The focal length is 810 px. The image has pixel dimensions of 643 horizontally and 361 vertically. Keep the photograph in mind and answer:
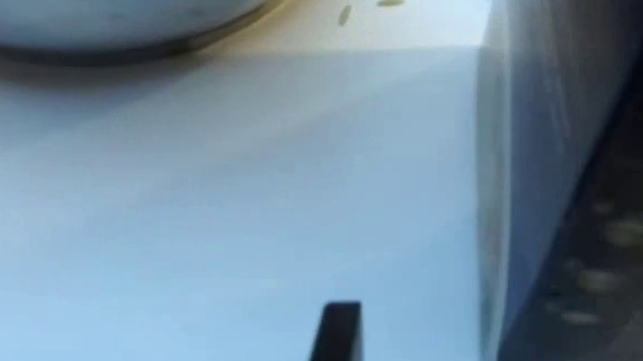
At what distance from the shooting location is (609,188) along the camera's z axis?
11.5cm

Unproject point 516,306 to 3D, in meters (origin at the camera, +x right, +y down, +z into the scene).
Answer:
(0.039, 0.026, 0.161)

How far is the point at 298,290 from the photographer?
20.9 cm

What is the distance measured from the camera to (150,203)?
22.4 centimetres

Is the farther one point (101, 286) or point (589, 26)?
point (101, 286)

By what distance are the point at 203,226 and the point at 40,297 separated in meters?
0.043

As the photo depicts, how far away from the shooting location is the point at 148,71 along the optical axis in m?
0.250

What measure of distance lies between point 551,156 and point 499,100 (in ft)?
0.205

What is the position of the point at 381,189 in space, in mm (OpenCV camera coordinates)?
(17, 3, 225)

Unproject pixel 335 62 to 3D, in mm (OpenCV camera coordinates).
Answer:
(5, -36, 253)

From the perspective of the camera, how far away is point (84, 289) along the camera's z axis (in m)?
0.210

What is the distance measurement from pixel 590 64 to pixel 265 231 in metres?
0.122

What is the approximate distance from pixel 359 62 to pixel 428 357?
0.098 metres

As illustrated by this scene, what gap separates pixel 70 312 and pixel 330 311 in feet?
0.284

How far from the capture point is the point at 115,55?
24.2cm

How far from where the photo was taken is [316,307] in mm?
206

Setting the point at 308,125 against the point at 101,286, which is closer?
the point at 101,286

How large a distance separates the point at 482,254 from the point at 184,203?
0.265ft

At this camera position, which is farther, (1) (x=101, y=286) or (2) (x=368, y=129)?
(2) (x=368, y=129)

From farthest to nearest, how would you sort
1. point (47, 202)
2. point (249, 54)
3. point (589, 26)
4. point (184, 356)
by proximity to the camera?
1. point (249, 54)
2. point (47, 202)
3. point (184, 356)
4. point (589, 26)

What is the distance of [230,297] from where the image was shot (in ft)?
0.682

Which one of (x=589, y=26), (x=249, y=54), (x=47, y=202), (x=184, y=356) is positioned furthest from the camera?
(x=249, y=54)

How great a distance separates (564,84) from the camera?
12.8 centimetres
